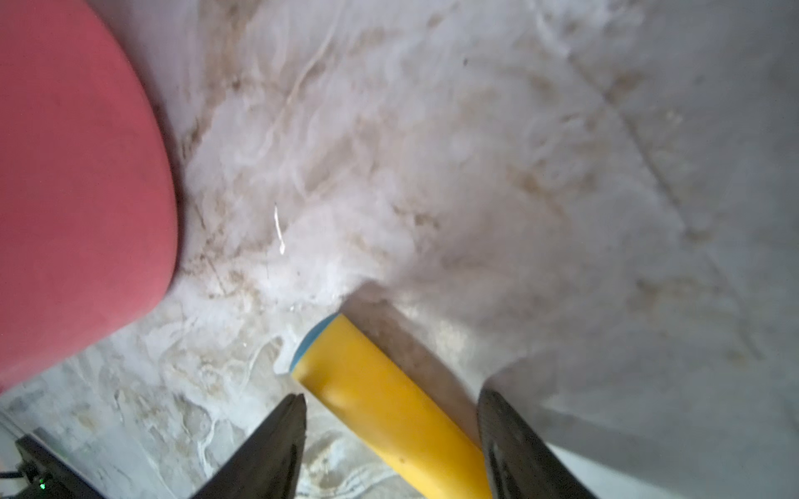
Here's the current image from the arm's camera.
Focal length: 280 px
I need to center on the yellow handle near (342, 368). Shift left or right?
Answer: The lateral correction needed for the yellow handle near (342, 368) is to the left.
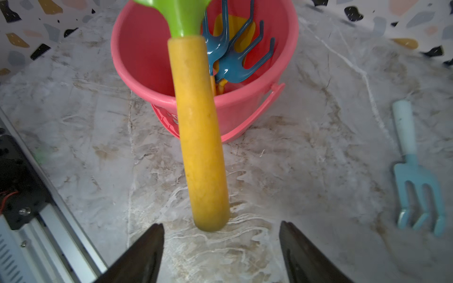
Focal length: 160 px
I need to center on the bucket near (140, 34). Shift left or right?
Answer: The lateral correction needed for the bucket near (140, 34) is to the left.
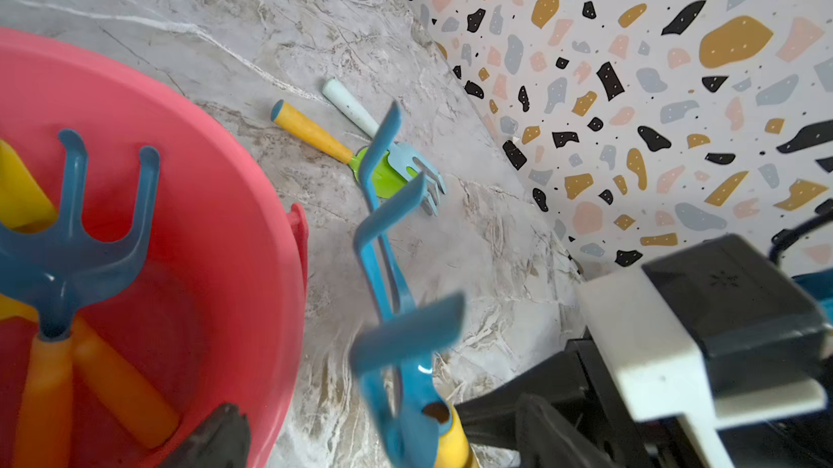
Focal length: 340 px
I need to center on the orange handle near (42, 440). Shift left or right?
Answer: The lateral correction needed for the orange handle near (42, 440) is to the left.
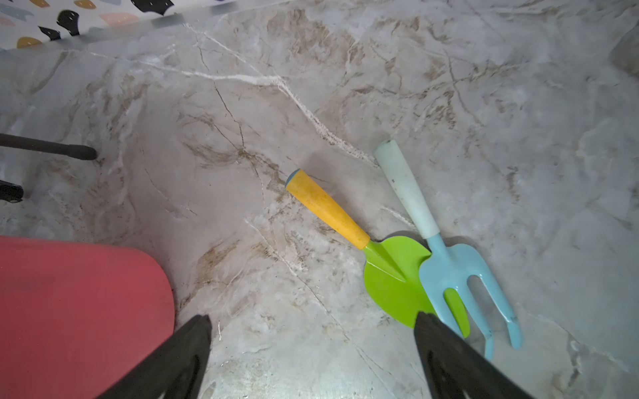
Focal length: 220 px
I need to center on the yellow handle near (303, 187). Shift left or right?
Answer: The lateral correction needed for the yellow handle near (303, 187) is to the left.
